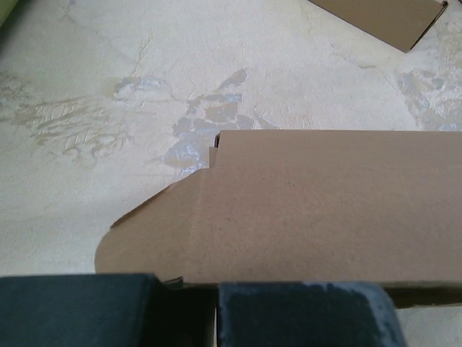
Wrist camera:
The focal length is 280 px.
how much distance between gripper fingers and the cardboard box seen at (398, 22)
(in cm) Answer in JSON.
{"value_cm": 27.0}
